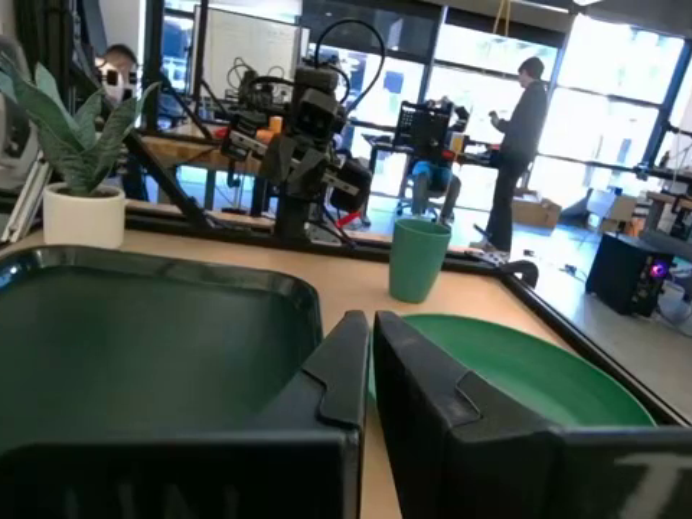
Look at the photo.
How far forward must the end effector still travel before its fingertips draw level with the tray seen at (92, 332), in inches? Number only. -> 11.8
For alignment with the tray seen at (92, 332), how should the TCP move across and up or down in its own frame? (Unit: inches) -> left: 9.6, down: 6.6
